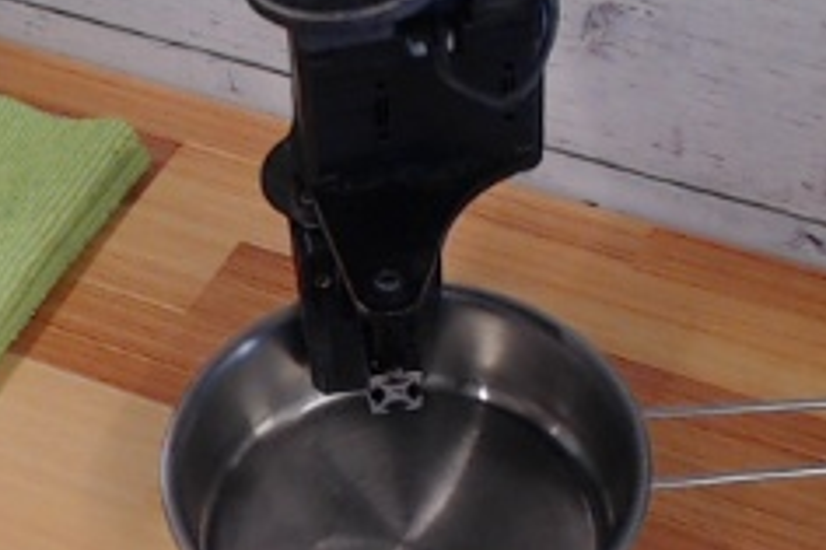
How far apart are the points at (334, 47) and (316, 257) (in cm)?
4.8
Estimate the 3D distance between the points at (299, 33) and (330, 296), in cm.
6.2
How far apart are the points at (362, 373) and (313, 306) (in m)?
0.033
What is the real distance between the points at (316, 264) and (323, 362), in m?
0.033
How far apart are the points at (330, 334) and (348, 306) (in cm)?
0.9
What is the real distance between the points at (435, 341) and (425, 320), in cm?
0.7
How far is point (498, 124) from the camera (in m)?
0.416
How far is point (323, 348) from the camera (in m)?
0.451
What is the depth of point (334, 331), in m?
0.445
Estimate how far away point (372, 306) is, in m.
0.400
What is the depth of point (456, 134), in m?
0.417
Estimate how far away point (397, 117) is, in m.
0.412
